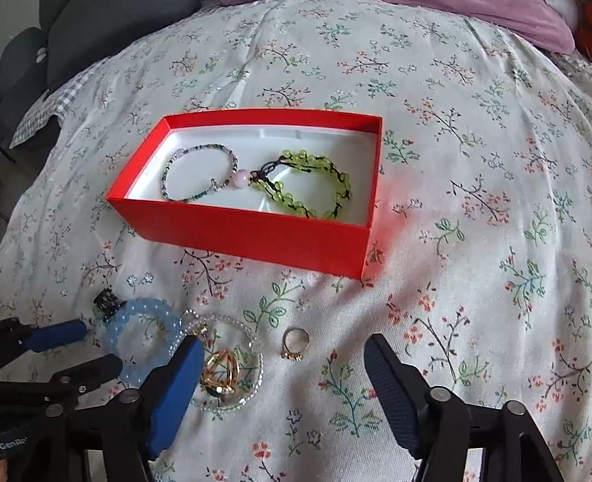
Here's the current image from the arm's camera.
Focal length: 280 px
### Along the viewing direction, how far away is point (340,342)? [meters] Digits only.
0.16

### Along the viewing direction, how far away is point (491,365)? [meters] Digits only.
0.13

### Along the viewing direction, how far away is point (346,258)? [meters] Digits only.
0.16

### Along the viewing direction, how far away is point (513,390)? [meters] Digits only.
0.12

